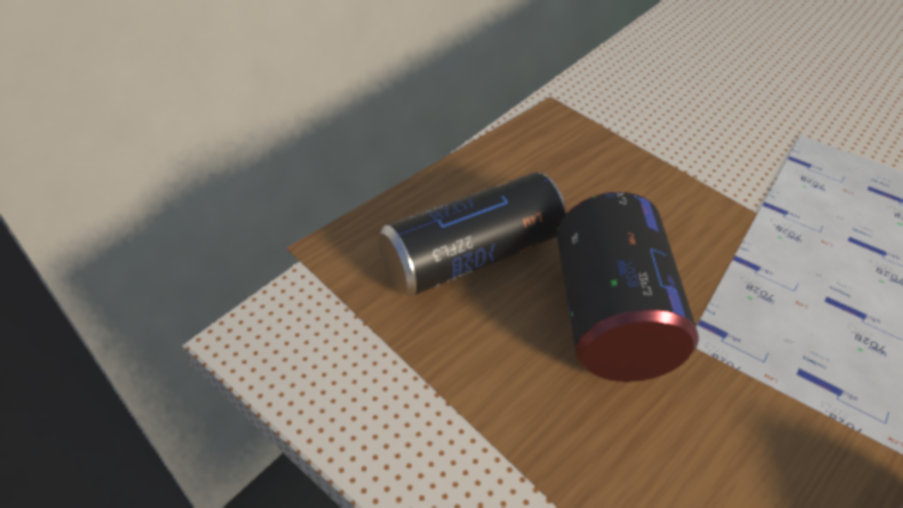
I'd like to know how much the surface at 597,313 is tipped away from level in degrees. about 50 degrees
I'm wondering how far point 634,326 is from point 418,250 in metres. about 0.147 meters
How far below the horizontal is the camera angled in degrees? about 47 degrees
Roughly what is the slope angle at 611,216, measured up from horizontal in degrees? about 15 degrees
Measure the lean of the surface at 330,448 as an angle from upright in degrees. about 90 degrees
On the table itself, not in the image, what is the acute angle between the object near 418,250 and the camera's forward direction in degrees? about 58 degrees
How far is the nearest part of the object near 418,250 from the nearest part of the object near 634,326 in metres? about 0.006 meters
